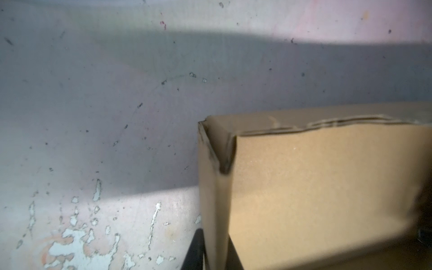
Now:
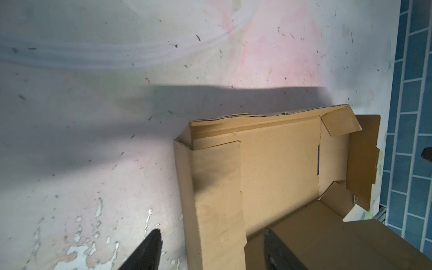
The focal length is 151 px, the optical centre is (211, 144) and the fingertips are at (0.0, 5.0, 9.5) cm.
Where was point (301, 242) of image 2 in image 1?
out of view
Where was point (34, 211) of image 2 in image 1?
[28, 182]
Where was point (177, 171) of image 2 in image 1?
[198, 168]
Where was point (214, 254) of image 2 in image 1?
out of view
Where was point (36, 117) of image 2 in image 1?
[24, 68]
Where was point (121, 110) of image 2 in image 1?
[125, 67]
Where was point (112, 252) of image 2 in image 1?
[112, 244]
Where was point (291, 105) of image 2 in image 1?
[391, 78]
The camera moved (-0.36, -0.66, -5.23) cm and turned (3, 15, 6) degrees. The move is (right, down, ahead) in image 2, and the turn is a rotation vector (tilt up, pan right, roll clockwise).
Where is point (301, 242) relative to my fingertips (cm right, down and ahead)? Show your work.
In image 1: out of view, so can't triangulate
Depth by eye ≈ 22.5 cm
Right of the camera ≈ 13.5 cm
Down from the camera ≈ 13.6 cm
Offset = (right, down, depth) - fingertips = (13.5, 13.6, 22.5) - (0.0, 5.0, 9.5) = (13.5, 8.6, 13.0) cm
Between the fingers? no
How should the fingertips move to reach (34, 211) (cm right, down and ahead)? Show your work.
In image 1: (28, 182)
Lens distortion: small
Without the rotation = (28, 182) rotated by (-3, -15, -6) degrees = (-118, 246)
Parallax in x = -118 - 34 = -152 px
Pixels from centre = -118 - 211 = -329 px
Depth = (focal length · move right - pixels from centre · move ahead) / parallax = (151 · (-0.36) - (-329) · (-5.23)) / (-152) = (-54.36 - 1720.67) / (-152) = -1775.03 / (-152) = 11.7 cm
Right of the camera ≈ -13.7 cm
Down from the camera ≈ 4.8 cm
Offset = (right, down, depth) - fingertips = (-13.7, 4.8, 11.7) - (0.0, 5.0, 9.5) = (-13.7, -0.2, 2.2) cm
Between the fingers? no
